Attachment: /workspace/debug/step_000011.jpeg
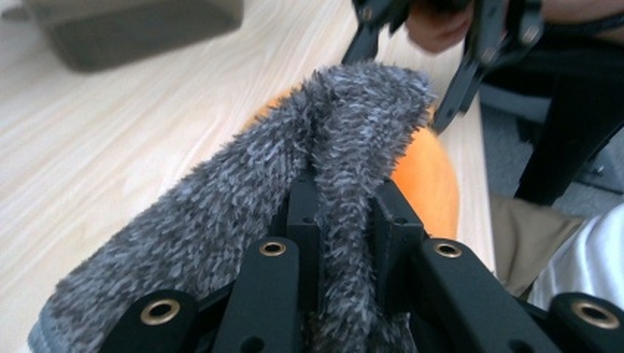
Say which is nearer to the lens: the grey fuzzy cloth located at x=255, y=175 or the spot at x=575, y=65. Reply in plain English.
The grey fuzzy cloth located at x=255, y=175 and the spot at x=575, y=65 differ in depth, and the closer of them is the grey fuzzy cloth located at x=255, y=175.
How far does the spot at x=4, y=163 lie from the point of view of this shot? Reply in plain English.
Along the camera's viewing axis, the spot at x=4, y=163 is 22.7cm out.
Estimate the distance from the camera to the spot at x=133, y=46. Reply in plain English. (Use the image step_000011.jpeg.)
The z-distance from the camera to the spot at x=133, y=46 is 31.1cm.
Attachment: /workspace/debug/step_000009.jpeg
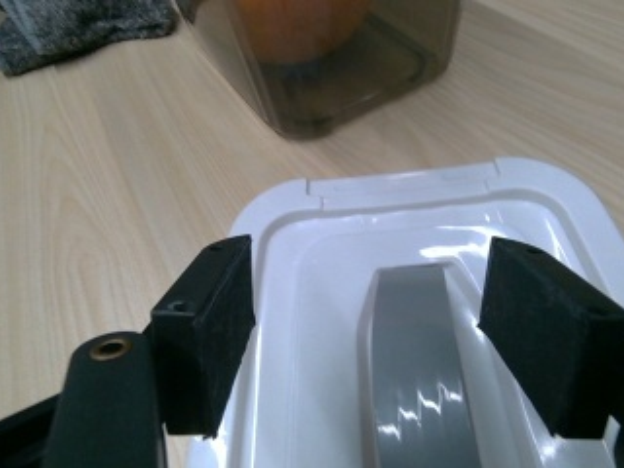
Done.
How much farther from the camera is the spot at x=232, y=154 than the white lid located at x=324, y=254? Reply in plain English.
The spot at x=232, y=154 sits deeper in the scene than the white lid located at x=324, y=254, by 5.5cm.
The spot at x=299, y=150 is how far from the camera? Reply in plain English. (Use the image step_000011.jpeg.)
The spot at x=299, y=150 appears at a camera distance of 9.6cm.
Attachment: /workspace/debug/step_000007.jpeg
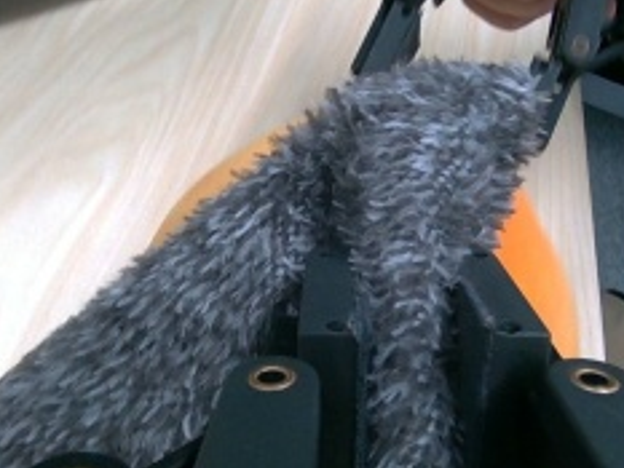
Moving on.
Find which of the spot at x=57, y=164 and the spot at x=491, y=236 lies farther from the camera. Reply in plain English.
In terms of distance to the camera, between the spot at x=57, y=164 and the spot at x=491, y=236 the larger belongs to the spot at x=57, y=164.
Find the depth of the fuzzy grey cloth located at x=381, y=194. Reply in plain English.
The camera is separated from the fuzzy grey cloth located at x=381, y=194 by 9.6cm.
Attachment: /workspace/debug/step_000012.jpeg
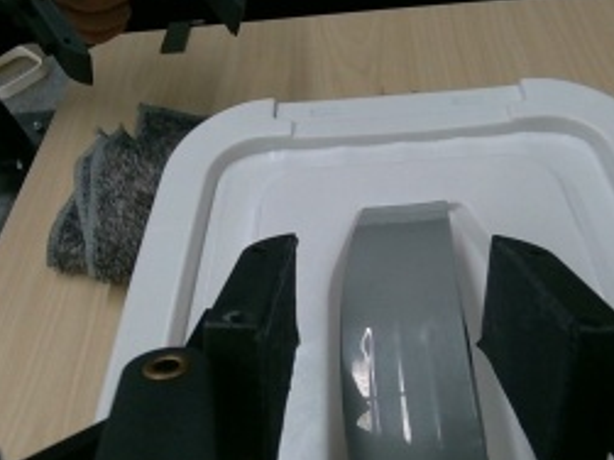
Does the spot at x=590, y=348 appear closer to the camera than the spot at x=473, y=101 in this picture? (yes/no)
Yes.
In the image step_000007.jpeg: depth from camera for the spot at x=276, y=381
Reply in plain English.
The spot at x=276, y=381 is at a depth of 7.3cm.
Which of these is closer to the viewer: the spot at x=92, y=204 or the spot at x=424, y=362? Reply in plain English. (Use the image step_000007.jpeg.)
Checking the spot at x=92, y=204 against the spot at x=424, y=362, the one with less depth is the spot at x=424, y=362.
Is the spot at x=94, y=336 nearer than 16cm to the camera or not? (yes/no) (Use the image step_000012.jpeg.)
No.
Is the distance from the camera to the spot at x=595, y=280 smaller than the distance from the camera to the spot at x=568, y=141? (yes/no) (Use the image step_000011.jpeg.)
Yes.
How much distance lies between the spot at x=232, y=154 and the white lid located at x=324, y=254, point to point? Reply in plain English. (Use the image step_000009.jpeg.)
The segment joining the spot at x=232, y=154 and the white lid located at x=324, y=254 has a length of 9.4cm.
